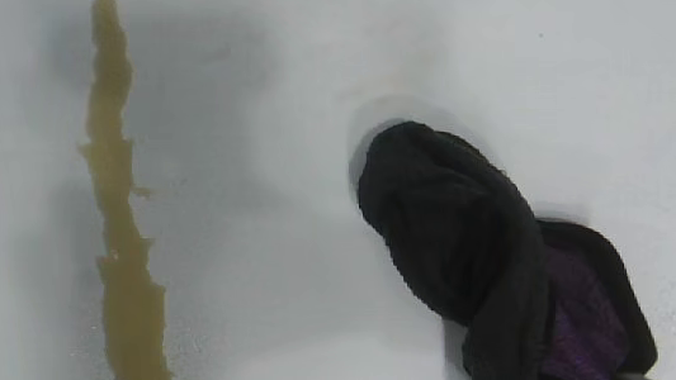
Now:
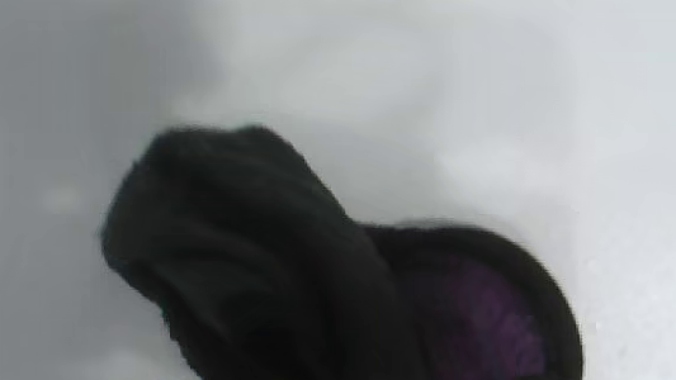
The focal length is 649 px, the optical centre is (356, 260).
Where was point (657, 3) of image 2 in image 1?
[525, 95]
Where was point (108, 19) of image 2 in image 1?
[186, 114]
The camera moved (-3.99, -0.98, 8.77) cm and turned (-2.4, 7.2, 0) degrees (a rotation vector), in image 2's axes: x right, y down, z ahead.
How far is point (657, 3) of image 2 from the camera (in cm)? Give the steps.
Match in image 1: (525, 95)
Lens distortion: small
Without the rotation = (525, 95) rotated by (2.4, -7.2, 0) degrees = (442, 70)
Shift in x = 442 - 657 = -215 px
Pixels from centre = 442 - 356 = 86 px
Depth = (focal length × move right - pixels from centre × move ahead) / shift = (649 × (-3.99) - 86 × 8.77) / (-215) = (-2589.51 - 754.22) / (-215) = -3343.73 / (-215) = 15.6 cm
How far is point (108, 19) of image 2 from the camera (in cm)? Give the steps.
Match in image 1: (186, 114)
Lens distortion: small
Without the rotation = (186, 114) rotated by (2.4, -7.2, 0) degrees = (93, 78)
Shift in y = 78 - 19 = 59 px
Pixels from centre = 78 - 260 = -182 px
Depth = (focal length × move down - pixels from centre × move ahead) / shift = (649 × (-0.98) - (-182) × 8.77) / 59 = (-636.02 - (-1596.14)) / 59 = 960.12 / 59 = 16.3 cm
